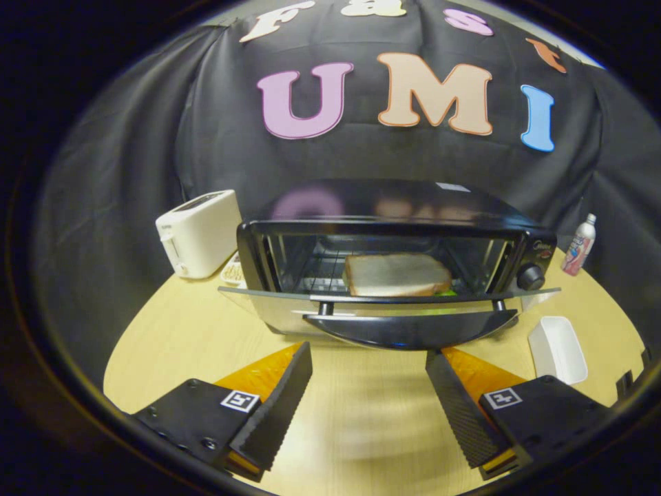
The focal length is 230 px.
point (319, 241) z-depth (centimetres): 42.7
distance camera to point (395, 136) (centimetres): 54.8
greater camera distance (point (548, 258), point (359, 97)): point (359, 97)
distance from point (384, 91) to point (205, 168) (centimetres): 64.9
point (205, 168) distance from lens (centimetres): 68.1
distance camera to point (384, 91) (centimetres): 47.5
